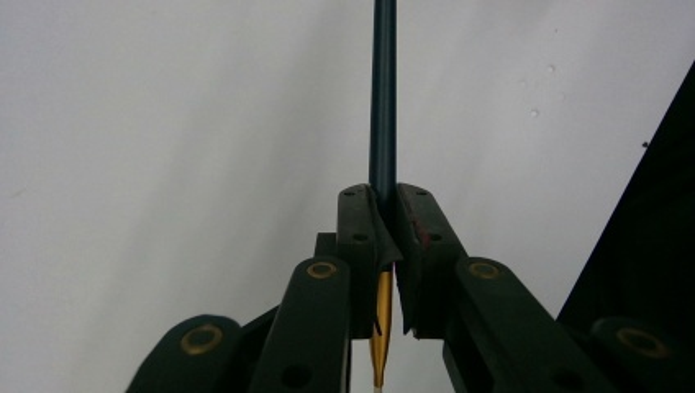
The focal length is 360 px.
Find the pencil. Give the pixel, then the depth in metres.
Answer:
(382, 99), 0.088 metres

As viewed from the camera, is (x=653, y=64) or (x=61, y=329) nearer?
(x=653, y=64)

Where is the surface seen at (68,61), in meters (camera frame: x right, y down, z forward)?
(-0.152, -0.074, 0.191)

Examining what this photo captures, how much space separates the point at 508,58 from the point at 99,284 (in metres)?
0.25

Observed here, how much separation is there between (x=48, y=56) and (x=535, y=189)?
267 mm

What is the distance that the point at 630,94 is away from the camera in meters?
0.17

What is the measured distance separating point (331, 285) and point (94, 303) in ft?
0.63

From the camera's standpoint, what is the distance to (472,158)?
0.18 meters

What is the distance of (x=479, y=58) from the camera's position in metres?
0.18

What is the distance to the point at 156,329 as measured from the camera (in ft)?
0.63

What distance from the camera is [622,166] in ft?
0.57

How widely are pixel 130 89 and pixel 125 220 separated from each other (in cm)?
7.0

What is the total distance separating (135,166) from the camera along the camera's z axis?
7.47 inches

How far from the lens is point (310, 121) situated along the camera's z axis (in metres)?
0.18

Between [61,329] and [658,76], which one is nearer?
[658,76]

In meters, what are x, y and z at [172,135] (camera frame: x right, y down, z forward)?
(-0.093, -0.033, 0.188)

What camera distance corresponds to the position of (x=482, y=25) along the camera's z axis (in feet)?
0.58
